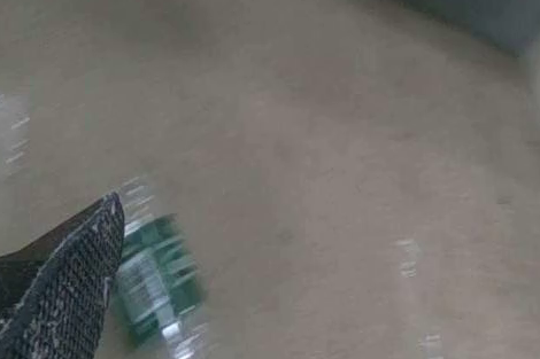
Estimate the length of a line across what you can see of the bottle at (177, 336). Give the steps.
True span ≈ 6.2 cm
Edges: (133, 351), (210, 326)
Span in the image = √((210 − 133)² + (351 − 326)²) = 81 px
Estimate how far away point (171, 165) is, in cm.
51.9
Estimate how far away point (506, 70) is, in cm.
92.0
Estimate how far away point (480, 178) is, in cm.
74.3
